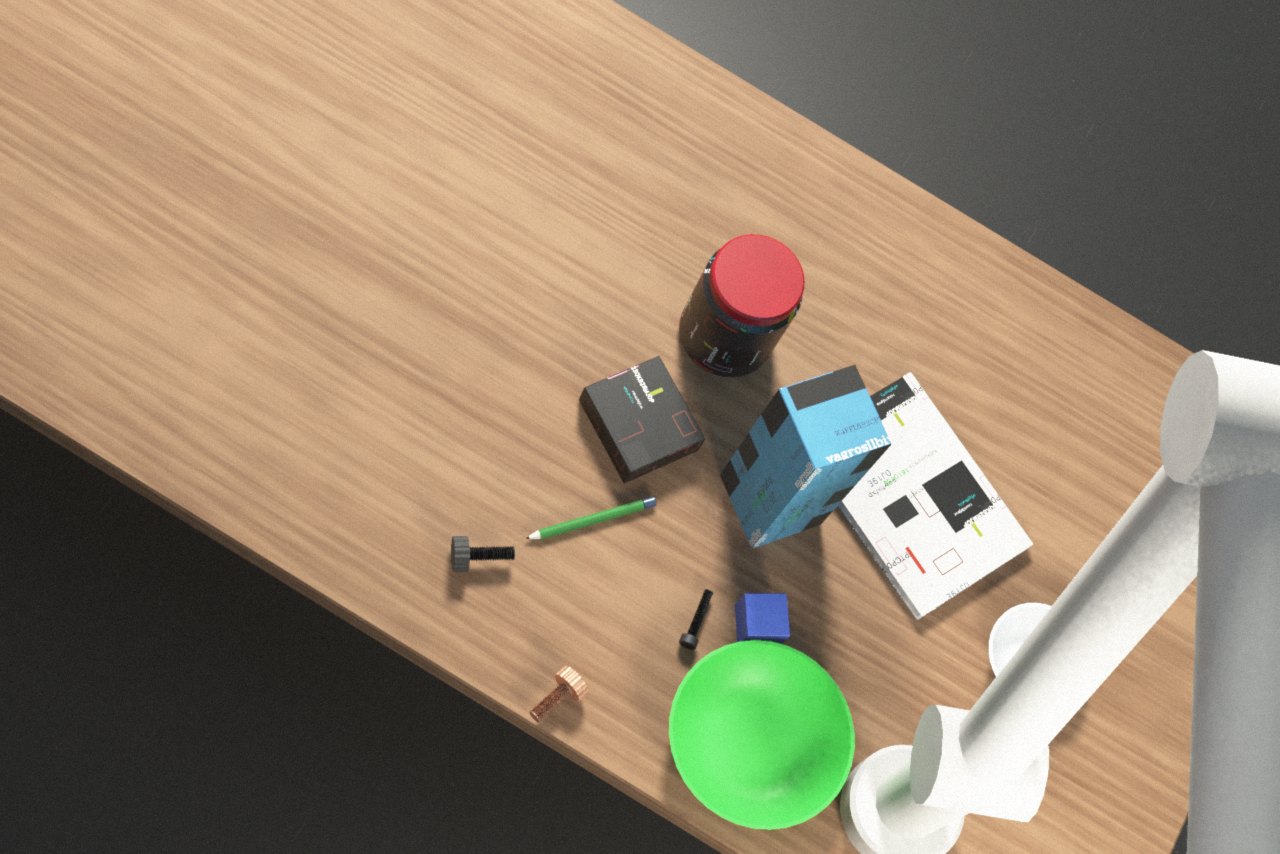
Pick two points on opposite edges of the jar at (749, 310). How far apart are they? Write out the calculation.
Actual span ≈ 8.1 cm
Edges: (699, 280), (784, 331)
Span in the image = √((784 - 699)² + (331 - 280)²) = 99 px
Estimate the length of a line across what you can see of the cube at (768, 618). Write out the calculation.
Actual span ≈ 4.2 cm
Edges: (736, 617), (788, 619)
Span in the image = √((788 - 736)² + (619 - 617)²) = 52 px
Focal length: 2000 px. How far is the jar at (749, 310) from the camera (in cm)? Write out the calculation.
Depth = focal length × actual span / span in the image = 2000 × 8.1 / 99 = 163.6 cm
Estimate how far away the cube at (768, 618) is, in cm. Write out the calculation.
Depth = focal length × actual span / span in the image = 2000 × 4.2 / 52 = 161.5 cm
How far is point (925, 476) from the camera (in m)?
1.721
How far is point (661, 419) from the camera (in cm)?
167.4
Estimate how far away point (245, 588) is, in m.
2.203
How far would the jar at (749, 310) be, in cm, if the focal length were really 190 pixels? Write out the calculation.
Depth = focal length × actual span / span in the image = 190 × 8.1 / 99 = 15.5 cm
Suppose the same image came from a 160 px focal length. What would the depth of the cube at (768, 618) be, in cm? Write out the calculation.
Depth = focal length × actual span / span in the image = 160 × 4.2 / 52 = 12.9 cm
